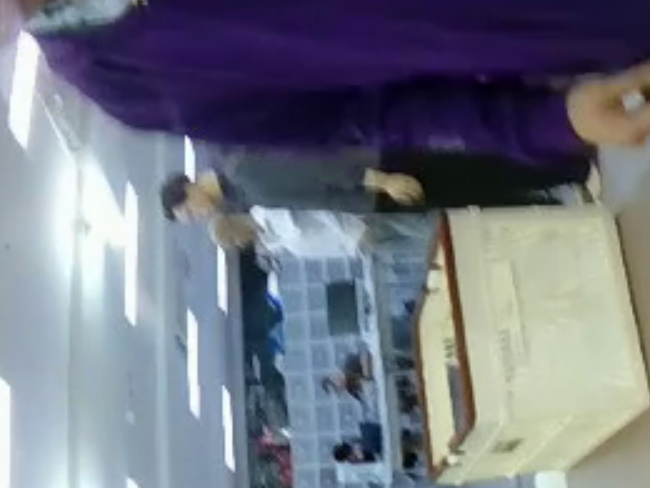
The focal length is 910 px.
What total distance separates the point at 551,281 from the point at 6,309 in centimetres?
309.4

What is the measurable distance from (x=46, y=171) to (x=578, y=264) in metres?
3.769

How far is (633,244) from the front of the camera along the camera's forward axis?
36.08 inches

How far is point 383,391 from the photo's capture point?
18.775 feet

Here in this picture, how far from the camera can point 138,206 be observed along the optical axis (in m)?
5.583

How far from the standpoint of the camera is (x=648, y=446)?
0.887 m

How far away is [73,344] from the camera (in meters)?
4.428

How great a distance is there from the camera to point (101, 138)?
515.9 centimetres

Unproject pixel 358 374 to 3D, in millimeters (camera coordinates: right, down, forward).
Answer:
(211, 824, 5731)

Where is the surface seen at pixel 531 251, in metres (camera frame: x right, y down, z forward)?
(0.217, 0.006, 0.943)

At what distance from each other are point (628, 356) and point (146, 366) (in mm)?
4987

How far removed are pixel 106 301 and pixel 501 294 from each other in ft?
14.427

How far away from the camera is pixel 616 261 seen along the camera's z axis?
942 millimetres

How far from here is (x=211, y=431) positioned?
18.457ft
